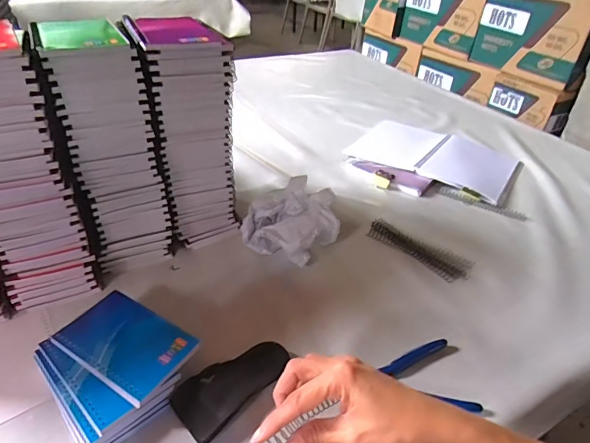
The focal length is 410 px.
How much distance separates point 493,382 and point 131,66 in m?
0.505

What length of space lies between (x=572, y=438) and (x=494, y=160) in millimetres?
990

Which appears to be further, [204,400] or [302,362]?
[204,400]

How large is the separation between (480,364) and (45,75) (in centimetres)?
53.3

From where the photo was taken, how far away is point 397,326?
47.8 cm

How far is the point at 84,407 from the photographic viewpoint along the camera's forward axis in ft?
1.190

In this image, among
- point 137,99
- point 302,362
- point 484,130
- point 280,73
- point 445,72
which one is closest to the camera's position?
point 302,362

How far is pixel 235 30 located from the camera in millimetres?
2301

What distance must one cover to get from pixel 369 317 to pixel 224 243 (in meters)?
0.234

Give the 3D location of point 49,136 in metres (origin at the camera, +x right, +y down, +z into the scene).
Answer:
(-0.243, -0.084, 0.403)

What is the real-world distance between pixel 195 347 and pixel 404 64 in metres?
1.798

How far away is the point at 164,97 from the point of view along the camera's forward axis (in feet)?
1.502

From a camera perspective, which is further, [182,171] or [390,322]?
[182,171]

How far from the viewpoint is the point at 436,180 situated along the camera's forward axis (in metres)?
0.747

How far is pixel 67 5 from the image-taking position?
1.900 m

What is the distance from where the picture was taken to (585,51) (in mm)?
1295

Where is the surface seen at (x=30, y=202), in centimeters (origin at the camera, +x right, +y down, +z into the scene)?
(-28.1, -2.0, 43.3)

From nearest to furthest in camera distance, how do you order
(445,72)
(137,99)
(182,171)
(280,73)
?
(137,99) < (182,171) < (280,73) < (445,72)

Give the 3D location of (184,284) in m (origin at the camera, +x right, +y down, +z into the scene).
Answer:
(-0.142, 0.081, 0.523)

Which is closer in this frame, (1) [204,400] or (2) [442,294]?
(1) [204,400]

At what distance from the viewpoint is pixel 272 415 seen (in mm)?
300

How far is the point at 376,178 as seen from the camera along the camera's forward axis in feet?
2.428

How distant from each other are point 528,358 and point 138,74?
0.528m
